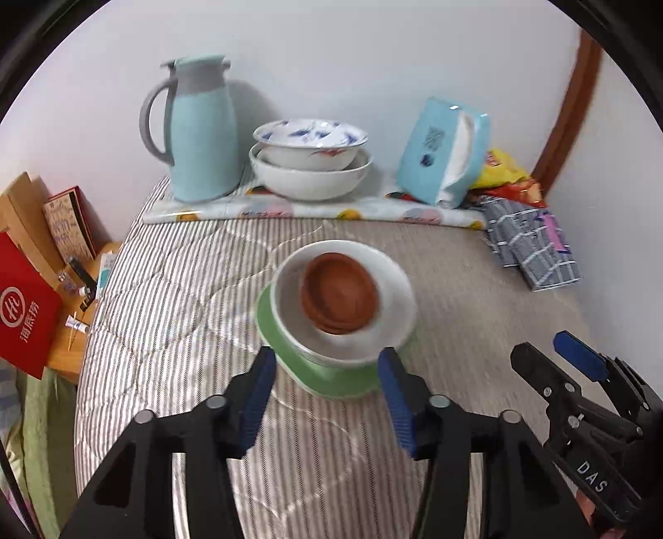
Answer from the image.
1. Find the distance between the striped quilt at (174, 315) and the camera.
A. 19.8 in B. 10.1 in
B
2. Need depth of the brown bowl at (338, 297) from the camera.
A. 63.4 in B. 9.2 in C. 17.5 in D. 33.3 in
B
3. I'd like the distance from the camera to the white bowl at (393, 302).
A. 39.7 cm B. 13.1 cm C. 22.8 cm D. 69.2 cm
C
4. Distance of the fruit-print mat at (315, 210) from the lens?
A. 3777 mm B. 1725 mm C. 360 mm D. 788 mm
C
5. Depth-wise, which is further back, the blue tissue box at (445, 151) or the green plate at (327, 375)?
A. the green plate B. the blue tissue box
B
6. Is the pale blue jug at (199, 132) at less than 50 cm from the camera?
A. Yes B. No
A
